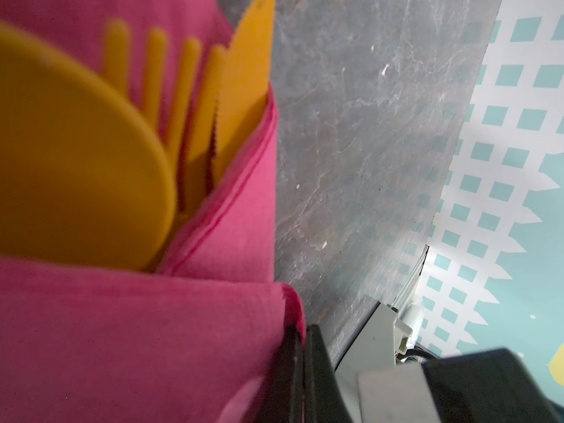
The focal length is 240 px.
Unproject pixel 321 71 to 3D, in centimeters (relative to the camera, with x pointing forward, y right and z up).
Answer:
(8.6, 1.5, 4.9)

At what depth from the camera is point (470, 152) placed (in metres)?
0.42

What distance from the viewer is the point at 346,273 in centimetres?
17.1

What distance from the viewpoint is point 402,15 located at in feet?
0.38

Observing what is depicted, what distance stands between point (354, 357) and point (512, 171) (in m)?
0.42

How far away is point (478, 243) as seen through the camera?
455 millimetres

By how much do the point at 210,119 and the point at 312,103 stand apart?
46 mm

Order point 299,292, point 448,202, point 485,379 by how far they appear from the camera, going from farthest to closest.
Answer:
1. point 448,202
2. point 299,292
3. point 485,379

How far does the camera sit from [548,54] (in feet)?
1.05

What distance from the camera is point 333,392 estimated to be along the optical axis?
6.2 centimetres

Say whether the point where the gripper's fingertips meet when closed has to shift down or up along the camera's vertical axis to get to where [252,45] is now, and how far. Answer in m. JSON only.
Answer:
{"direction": "up", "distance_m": 0.087}

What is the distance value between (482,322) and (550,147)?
0.36 metres

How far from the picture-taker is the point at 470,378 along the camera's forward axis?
59 mm

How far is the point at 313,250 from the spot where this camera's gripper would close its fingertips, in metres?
0.04

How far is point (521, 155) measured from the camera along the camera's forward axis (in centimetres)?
37.3

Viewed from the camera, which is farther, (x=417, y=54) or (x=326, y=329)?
(x=326, y=329)

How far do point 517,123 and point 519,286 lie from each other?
0.29 metres

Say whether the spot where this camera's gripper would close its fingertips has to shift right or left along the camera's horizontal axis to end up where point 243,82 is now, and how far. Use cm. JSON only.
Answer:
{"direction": "left", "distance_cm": 1.7}

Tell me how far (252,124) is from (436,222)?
0.56 meters

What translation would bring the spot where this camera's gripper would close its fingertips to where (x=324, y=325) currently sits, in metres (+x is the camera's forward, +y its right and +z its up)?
(0.075, 0.023, -0.028)

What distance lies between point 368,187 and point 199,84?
126mm

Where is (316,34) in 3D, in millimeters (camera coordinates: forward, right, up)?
(79, 12, 57)

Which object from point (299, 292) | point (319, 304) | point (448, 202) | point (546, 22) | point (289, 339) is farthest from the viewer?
point (448, 202)

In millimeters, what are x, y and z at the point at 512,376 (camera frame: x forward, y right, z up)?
(57, 59, -40)

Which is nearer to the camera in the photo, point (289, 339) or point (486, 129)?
point (289, 339)

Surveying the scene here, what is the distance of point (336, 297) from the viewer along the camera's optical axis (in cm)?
17.2

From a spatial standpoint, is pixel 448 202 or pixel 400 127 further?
pixel 448 202
